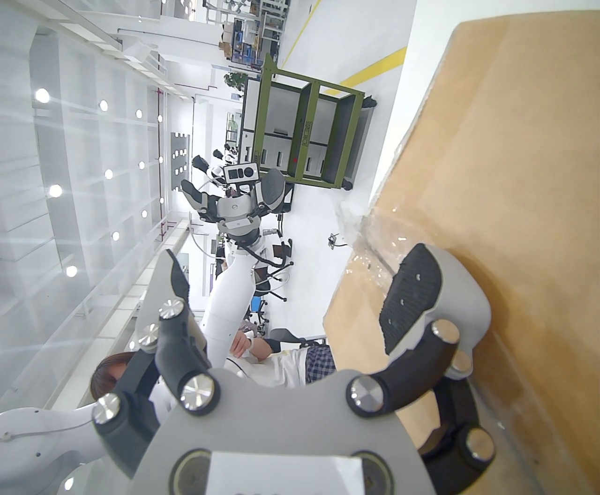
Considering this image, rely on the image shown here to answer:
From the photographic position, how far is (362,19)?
1737mm

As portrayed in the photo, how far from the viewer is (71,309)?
407.4 cm

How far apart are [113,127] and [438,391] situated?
662.3 centimetres

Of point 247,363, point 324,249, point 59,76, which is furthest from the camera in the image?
point 59,76

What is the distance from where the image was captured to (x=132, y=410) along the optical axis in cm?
6.0

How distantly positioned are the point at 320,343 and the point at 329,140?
142.5 centimetres

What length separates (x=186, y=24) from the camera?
14.980 feet

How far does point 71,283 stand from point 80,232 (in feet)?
3.26

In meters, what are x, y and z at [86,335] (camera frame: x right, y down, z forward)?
(-4.080, 1.932, 4.249)

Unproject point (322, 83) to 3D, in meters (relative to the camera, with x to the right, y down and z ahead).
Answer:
(0.196, -0.981, 1.377)

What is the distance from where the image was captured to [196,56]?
4.87 metres

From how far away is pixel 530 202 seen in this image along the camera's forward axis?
0.06 m

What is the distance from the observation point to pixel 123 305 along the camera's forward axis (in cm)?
497.6

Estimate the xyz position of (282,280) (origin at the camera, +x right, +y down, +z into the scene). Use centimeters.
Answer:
(-14.4, 64.6, 347.2)

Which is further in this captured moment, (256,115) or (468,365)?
(256,115)

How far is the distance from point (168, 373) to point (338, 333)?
14.9 centimetres

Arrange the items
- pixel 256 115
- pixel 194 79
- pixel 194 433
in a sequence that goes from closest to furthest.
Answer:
pixel 194 433 → pixel 256 115 → pixel 194 79

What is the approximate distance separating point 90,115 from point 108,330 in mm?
4312

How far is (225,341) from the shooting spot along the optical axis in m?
0.43

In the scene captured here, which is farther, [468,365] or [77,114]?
[77,114]

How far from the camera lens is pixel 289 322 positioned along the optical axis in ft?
9.87

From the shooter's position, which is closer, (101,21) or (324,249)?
(324,249)

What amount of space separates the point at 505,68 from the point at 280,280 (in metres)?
3.53
